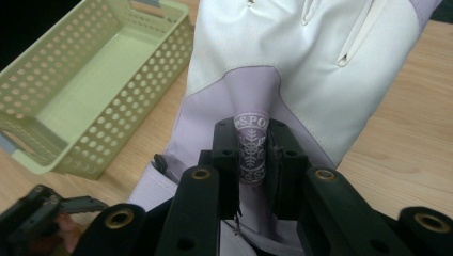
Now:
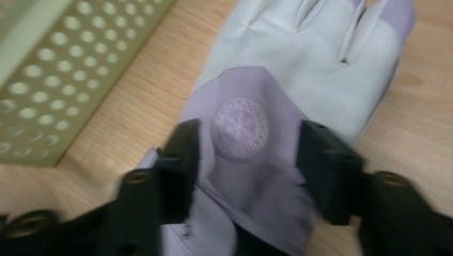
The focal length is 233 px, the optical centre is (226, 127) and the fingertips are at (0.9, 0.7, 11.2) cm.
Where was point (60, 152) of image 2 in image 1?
[101, 170]
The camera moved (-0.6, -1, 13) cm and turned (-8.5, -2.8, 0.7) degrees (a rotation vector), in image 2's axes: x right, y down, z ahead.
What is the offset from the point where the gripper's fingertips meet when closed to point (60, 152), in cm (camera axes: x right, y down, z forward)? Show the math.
Match in image 1: (101, 170)
Lens distortion: small
Corrected for the turn = (101, 170) rotated by (8.5, 2.8, -0.7) degrees = (117, 136)
Parallax in x = 117 − 60 = 57 px
Pixels from centre = 117 − 226 = -109 px
Depth = (focal length × move right − pixels from centre × move ahead) / parallax = (233 × (-0.6) − (-109) × 13) / 57 = (-139.8 − (-1417)) / 57 = 1277.2 / 57 = 22.4 cm
Right of the camera ≈ -16.1 cm
Down from the camera ≈ 2.4 cm
Offset = (right, down, depth) − fingertips = (-16.1, 2.4, 22.4) − (0.9, 0.7, 11.2) = (-17.0, 1.7, 11.2) cm
Between the fingers? no
